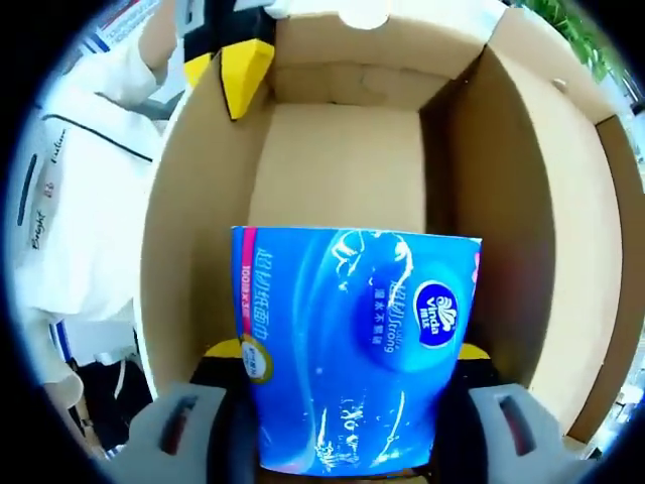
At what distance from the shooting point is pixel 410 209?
131 mm

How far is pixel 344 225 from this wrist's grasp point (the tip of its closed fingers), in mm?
69

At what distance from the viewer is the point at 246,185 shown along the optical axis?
12.9 cm

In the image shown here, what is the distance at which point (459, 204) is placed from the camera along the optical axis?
116 millimetres

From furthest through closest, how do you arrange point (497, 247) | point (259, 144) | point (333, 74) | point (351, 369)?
point (259, 144), point (333, 74), point (497, 247), point (351, 369)

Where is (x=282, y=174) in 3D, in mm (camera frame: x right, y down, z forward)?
(-39, -49, 137)

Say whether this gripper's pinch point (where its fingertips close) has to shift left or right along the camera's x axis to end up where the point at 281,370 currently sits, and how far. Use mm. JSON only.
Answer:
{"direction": "left", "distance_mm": 30}

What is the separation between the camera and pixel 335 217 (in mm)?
133

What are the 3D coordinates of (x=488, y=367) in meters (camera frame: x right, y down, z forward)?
(0.063, 0.051, 0.062)

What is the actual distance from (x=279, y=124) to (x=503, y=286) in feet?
0.58

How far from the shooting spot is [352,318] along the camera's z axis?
58mm

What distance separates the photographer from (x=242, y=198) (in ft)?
0.42

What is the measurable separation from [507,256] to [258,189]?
153 millimetres

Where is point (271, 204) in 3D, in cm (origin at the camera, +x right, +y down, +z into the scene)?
(-4.5, -2.8, 13.6)

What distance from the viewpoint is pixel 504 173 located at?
0.07 m

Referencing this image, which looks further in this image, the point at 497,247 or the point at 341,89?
the point at 341,89

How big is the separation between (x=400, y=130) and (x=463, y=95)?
5.6cm

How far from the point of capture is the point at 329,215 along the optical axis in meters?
0.13

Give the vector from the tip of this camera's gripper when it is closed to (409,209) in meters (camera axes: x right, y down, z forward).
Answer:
(0.034, -0.079, 0.003)

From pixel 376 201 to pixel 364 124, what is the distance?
0.200ft

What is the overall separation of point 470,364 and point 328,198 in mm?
123

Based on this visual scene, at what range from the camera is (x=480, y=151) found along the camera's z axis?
9.0 centimetres

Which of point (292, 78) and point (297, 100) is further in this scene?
point (297, 100)

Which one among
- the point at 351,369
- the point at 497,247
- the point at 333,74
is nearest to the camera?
the point at 351,369

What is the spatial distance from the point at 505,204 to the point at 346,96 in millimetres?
128

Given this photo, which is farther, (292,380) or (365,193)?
(365,193)
